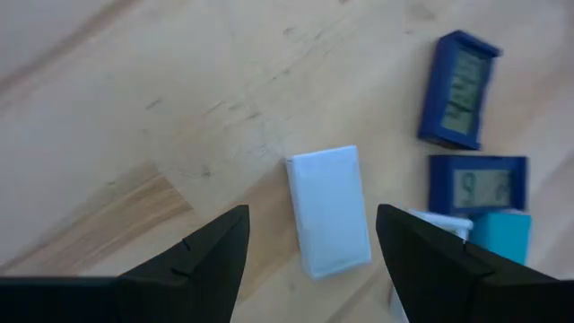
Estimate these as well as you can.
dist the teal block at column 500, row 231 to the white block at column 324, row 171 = 122 millimeters
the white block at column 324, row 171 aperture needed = 36 millimeters
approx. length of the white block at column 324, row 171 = 61 millimeters
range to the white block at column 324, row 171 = 141 millimeters
